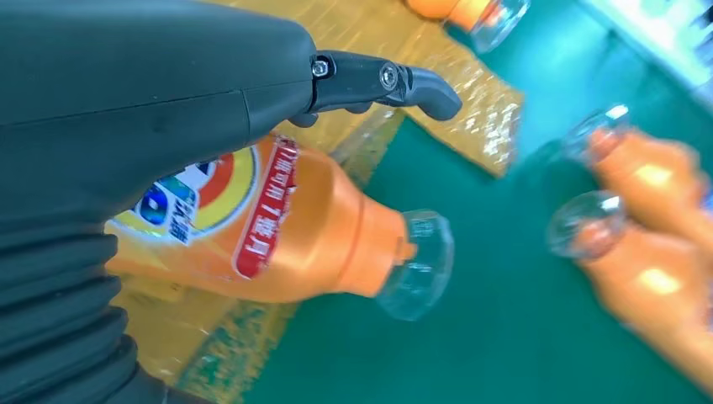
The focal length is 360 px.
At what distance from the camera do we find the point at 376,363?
203 mm

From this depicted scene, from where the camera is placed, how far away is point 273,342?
0.602 ft

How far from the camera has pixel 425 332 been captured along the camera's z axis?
225 millimetres

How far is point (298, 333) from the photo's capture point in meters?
0.191

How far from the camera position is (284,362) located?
18.2cm
